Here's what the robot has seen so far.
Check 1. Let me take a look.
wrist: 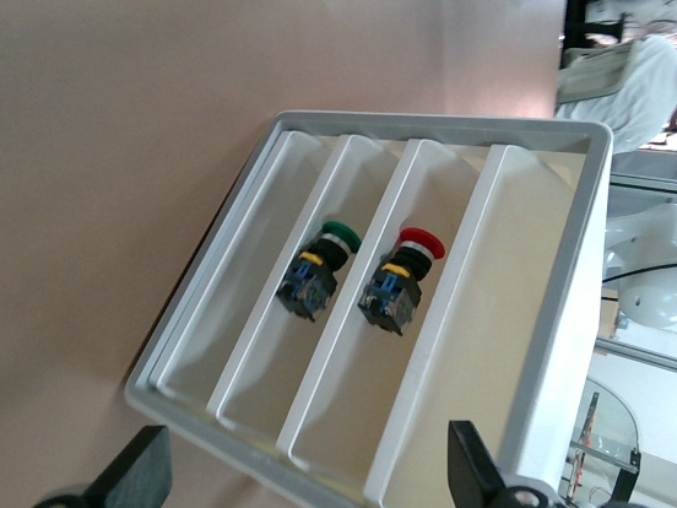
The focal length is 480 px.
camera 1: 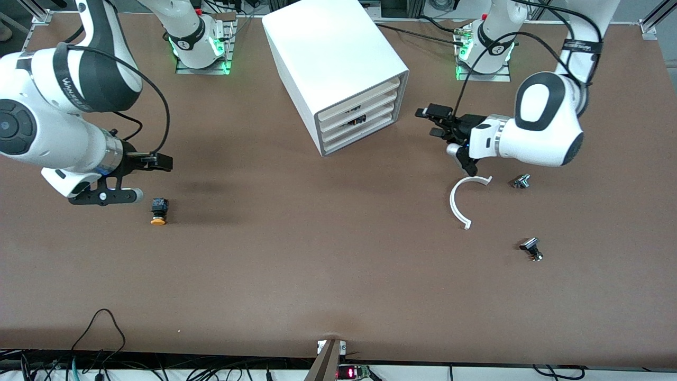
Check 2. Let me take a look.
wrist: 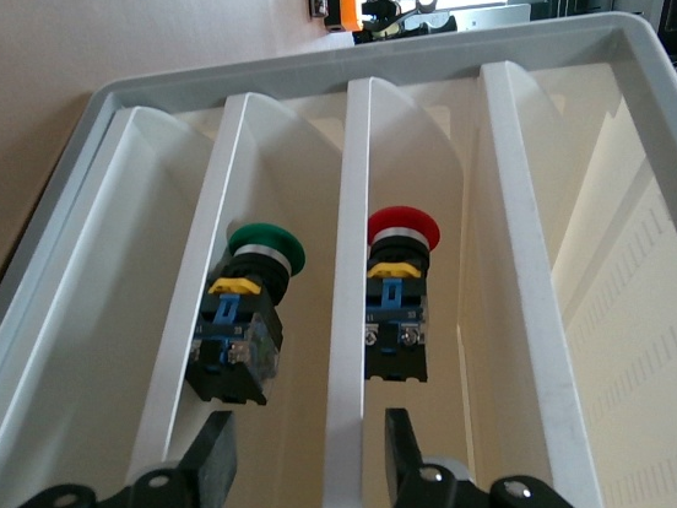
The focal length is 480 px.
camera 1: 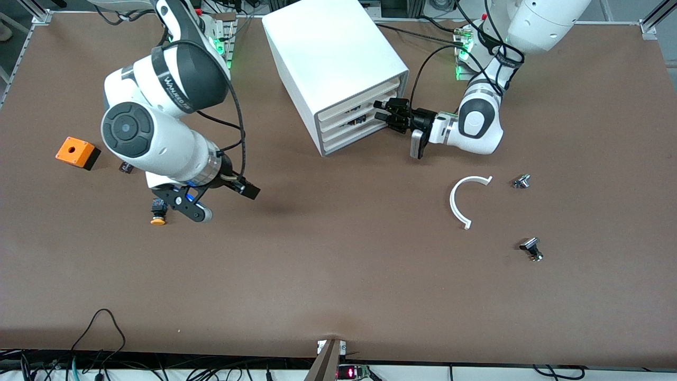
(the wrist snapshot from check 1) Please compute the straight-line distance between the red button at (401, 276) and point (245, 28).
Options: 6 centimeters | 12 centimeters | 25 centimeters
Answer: 25 centimeters
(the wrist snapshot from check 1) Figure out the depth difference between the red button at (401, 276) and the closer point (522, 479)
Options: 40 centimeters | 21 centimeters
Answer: 21 centimeters
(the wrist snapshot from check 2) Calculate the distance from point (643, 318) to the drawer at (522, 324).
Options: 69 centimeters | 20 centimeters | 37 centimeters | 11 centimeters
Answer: 11 centimeters
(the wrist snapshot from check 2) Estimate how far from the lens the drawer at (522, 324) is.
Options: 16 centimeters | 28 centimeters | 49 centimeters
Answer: 16 centimeters
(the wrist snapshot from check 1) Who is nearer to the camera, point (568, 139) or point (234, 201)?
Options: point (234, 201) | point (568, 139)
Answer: point (568, 139)
